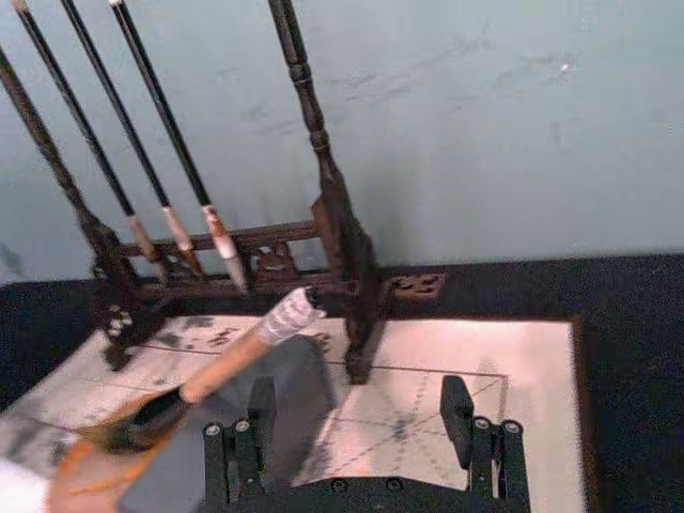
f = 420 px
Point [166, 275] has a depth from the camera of 14.8 inches.
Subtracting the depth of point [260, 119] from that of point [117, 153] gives 3.8 inches.
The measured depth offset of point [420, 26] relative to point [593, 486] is 4.6 inches.
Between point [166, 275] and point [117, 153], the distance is 8.7 inches.
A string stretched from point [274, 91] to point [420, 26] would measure 5.7 inches.
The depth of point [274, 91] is 15.3 inches.
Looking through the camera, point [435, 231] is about 15.7 inches away.
